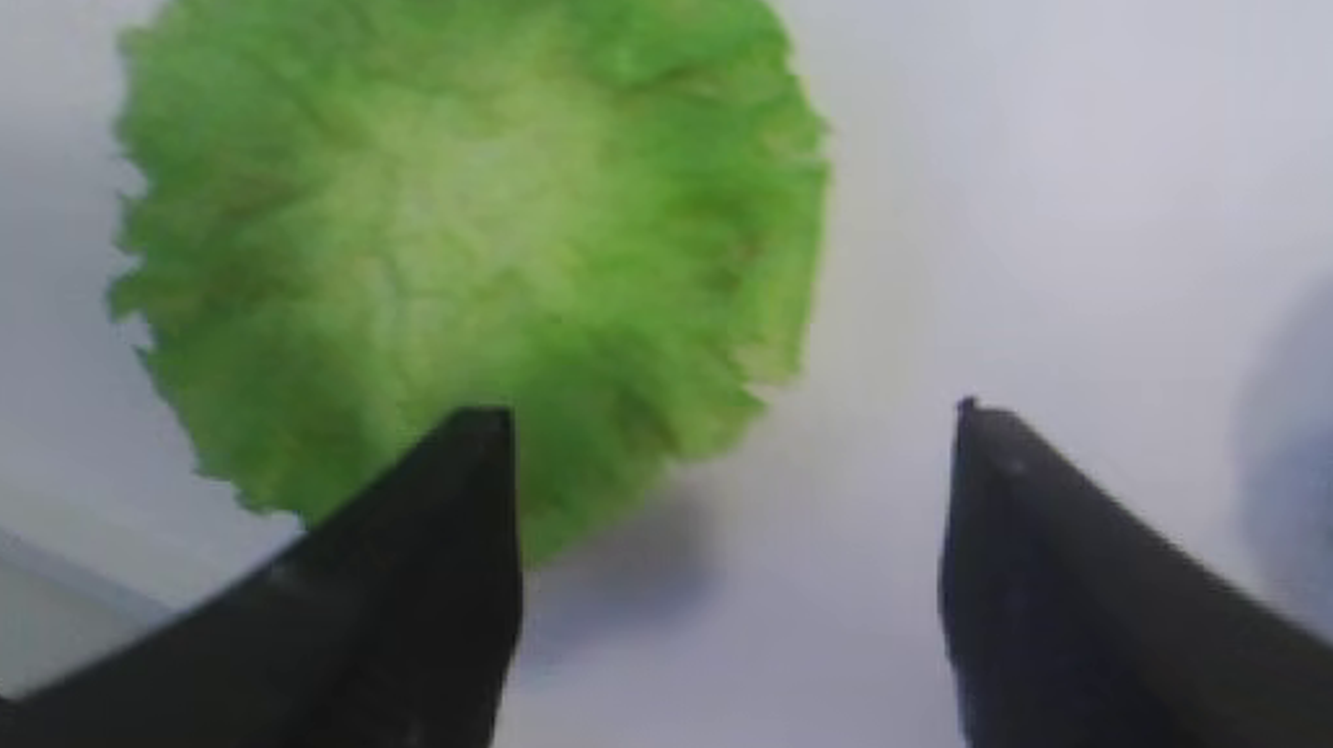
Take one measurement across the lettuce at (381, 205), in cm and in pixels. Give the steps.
Actual size ≈ 11.3 cm
Edges: (140, 192), (822, 230)
Apparent size = √((822 − 140)² + (230 − 192)²) = 683 px
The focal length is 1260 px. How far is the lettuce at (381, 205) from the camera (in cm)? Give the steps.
Distance from the camera = focal length × actual size / apparent size = 1260 × 11.3 / 683 = 20.8 cm
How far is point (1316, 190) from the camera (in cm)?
22.1
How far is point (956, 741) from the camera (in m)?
0.23
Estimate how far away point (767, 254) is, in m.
0.20
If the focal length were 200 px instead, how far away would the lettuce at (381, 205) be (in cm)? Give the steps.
Distance from the camera = focal length × actual size / apparent size = 200 × 11.3 / 683 = 3.3 cm
